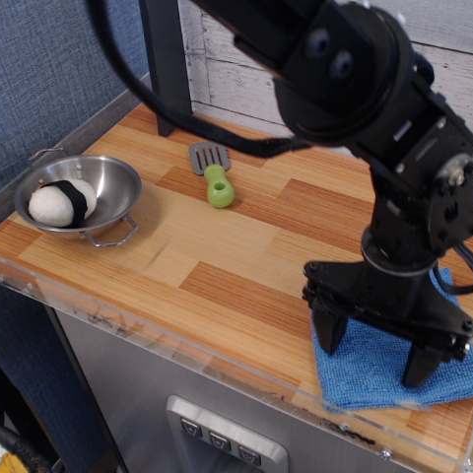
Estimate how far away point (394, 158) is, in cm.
23.0
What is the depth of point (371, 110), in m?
0.189
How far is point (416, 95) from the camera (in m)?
0.218
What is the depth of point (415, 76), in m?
0.213
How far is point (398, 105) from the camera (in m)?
0.216
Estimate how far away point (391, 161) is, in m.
0.231
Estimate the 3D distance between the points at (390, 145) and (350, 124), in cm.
4.5
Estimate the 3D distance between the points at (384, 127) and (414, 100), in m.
0.015
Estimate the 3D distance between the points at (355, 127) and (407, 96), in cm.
3.6
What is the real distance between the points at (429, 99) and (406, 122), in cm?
1.2
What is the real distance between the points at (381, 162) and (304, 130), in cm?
5.0
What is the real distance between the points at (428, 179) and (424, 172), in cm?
0.6
